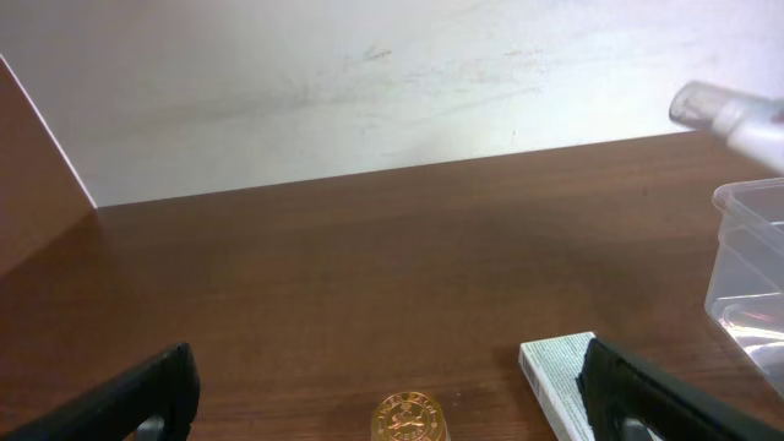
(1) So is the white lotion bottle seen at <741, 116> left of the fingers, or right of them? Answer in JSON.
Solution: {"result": "right"}
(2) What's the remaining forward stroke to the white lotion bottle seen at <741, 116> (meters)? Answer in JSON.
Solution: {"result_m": 0.166}
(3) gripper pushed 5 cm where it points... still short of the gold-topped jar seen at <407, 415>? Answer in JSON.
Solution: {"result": true}
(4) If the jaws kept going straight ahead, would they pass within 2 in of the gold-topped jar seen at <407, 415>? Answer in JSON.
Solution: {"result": false}
